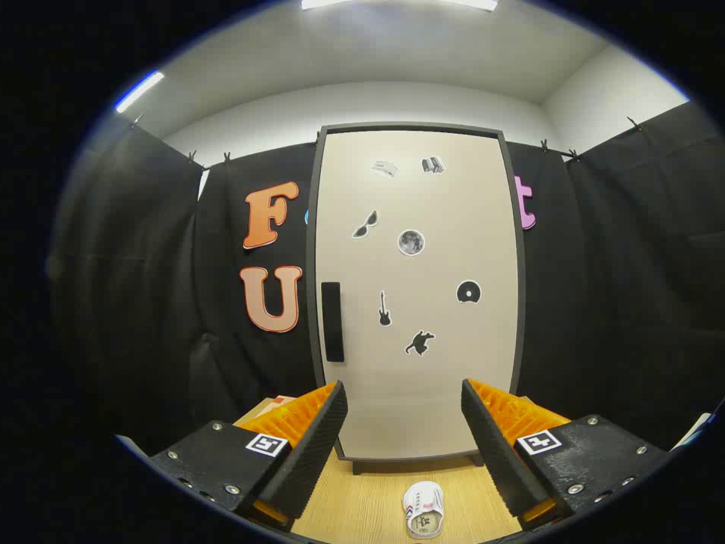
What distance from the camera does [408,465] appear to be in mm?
456

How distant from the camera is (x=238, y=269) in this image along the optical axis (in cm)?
101.5

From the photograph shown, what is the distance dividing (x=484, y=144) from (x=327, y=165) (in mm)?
301

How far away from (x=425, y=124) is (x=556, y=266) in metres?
0.99

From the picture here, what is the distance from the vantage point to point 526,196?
0.95 m

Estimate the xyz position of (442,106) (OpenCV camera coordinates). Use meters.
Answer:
(0.417, -1.160, 1.112)

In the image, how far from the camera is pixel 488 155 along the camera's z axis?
37.2 cm

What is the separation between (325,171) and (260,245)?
2.258 feet

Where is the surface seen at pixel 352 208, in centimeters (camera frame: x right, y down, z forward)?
(-2.0, -12.4, 40.8)

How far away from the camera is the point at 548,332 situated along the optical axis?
899 mm

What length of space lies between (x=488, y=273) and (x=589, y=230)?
882mm

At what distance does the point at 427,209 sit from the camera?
0.39 meters

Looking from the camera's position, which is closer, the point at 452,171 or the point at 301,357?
the point at 452,171

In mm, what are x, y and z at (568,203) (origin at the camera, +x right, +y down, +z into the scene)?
(965, -404, 845)

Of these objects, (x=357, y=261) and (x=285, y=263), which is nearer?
(x=357, y=261)

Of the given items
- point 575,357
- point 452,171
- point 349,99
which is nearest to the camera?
point 452,171

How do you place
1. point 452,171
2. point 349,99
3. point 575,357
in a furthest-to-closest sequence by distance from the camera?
point 349,99 → point 575,357 → point 452,171

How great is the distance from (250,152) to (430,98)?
3.630 feet

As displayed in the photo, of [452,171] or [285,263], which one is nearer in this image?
[452,171]

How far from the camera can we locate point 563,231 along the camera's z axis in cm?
87.9

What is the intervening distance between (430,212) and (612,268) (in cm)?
88.7

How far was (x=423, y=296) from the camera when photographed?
38.3 cm

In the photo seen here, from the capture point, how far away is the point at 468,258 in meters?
0.38
